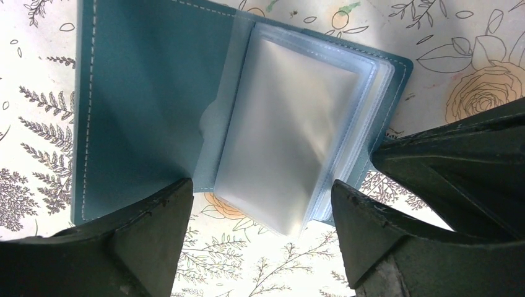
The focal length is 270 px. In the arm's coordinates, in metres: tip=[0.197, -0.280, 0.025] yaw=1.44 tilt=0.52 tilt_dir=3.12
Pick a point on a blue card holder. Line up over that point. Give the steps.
Blue card holder: pixel (161, 47)
Where the gripper would land: (259, 184)
Offset right in the picture: about -0.035 m
Offset up in the picture: about 0.070 m
Picture right, in the arm's axes = (cos(yaw), sin(yaw)) = (cos(1.44), sin(1.44)) = (0.130, 0.991)
Picture up, in the arm's axes = (-sin(yaw), cos(yaw)) = (-0.991, 0.130)
Move = offset right * picture right + offset up * picture up = -0.035 * (0.130, 0.991) + 0.070 * (-0.991, 0.130) = (-0.074, -0.026) m
Goal = tip + move = (0.197, -0.280) + (-0.074, -0.026) = (0.123, -0.306) m
Distance to move = sqrt((-0.074)^2 + (-0.026)^2) = 0.078 m
Lined up already (within 0.02 m)? 0.078 >= 0.02, so no
